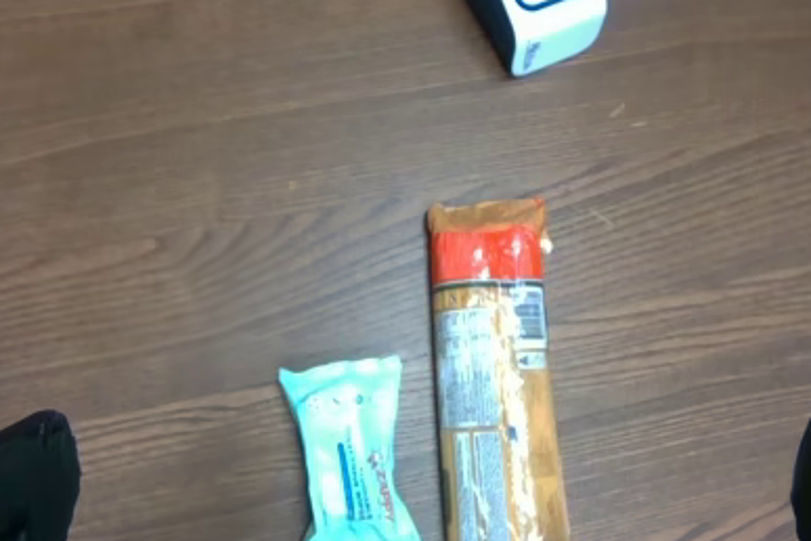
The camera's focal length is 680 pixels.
(1) Is the gap between the fingertips and the brown snack pouch at (510, 535) smaller than 0.65 m?
Solution: Yes
